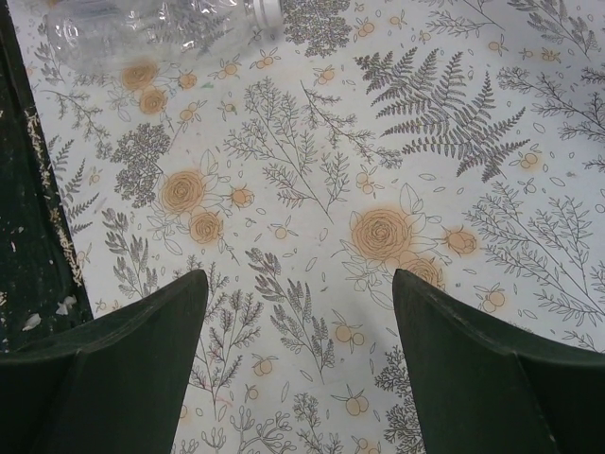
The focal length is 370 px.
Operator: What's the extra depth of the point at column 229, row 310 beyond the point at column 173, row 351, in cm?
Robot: Depth difference is 16.9 centimetres.
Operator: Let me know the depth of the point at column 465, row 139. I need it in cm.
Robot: Roughly 28.7 centimetres from the viewpoint.
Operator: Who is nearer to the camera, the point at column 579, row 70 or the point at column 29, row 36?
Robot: That's the point at column 579, row 70.
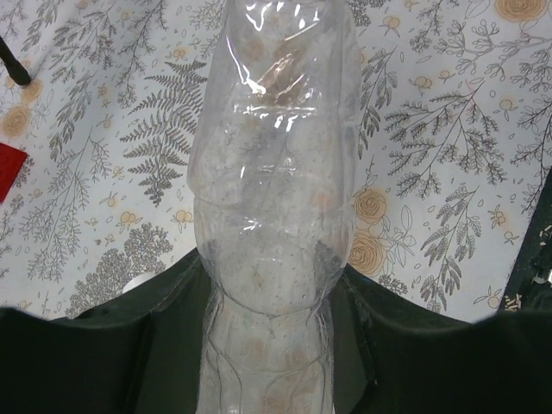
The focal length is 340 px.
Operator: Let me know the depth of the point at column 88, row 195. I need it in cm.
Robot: Roughly 34.7 centimetres from the viewpoint.
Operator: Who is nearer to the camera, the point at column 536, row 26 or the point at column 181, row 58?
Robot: That's the point at column 536, row 26.
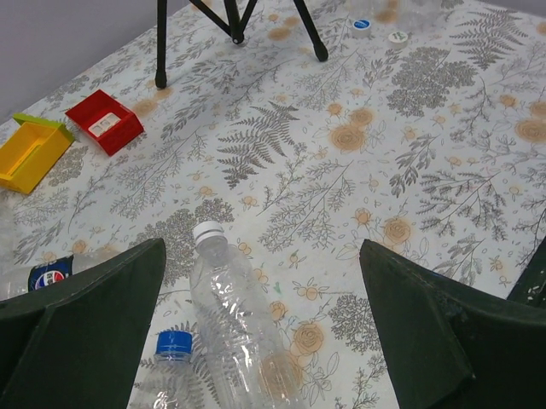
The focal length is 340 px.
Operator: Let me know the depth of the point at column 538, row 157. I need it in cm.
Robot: Roughly 37.9 centimetres from the viewpoint.
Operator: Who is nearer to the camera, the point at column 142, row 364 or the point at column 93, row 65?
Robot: That's the point at column 142, row 364.
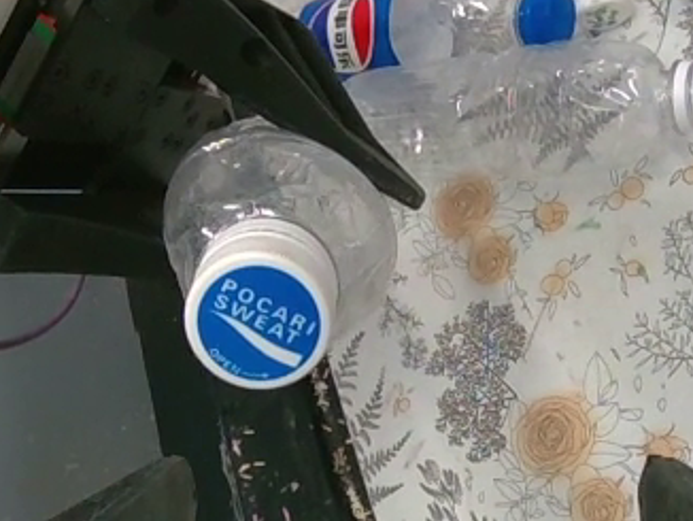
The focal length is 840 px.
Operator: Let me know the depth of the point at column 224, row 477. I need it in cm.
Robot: Roughly 50.9 centimetres from the viewpoint.
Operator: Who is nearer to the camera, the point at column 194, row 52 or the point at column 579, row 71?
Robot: That's the point at column 194, row 52.
